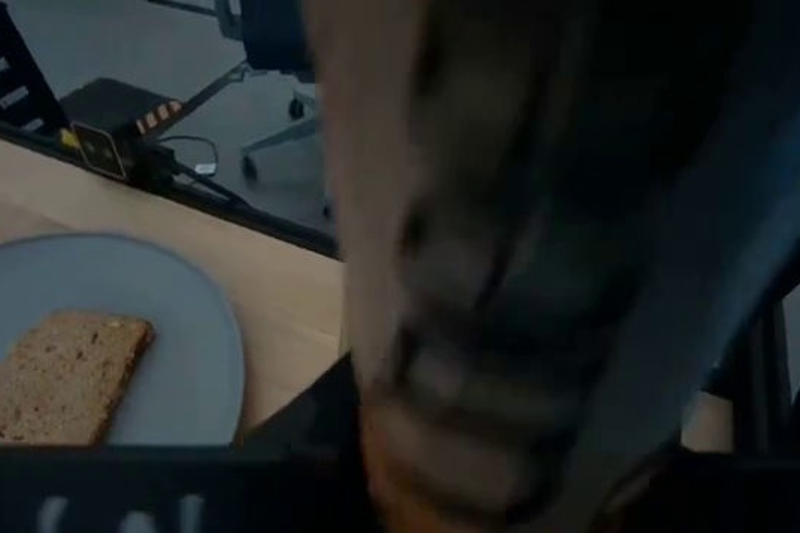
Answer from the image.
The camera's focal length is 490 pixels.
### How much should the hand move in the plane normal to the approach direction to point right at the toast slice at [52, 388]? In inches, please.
Move 7.9 in left and 3.8 in down.

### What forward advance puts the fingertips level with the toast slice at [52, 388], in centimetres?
13.3 cm forward.

